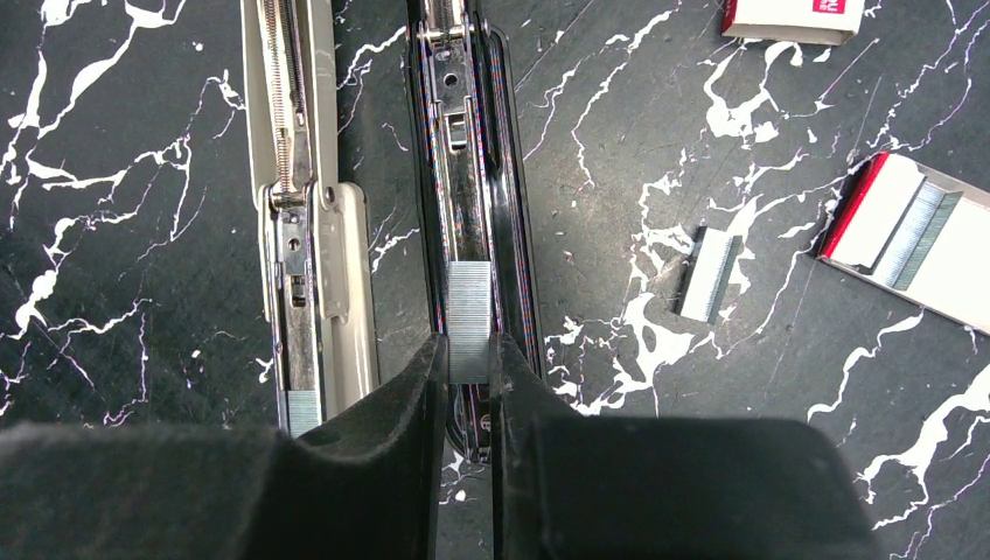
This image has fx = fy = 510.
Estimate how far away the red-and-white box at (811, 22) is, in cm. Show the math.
True size ≈ 4.0 cm
Opposite edges: (724, 22), (859, 22)
Size in pixels = 859 - 724 = 135 px
Distance from the camera = focal length * true size / size in pixels = 510 * 4.0 / 135 = 15.1 cm
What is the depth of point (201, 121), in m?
0.193
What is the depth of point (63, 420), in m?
0.211
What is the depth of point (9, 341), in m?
0.210
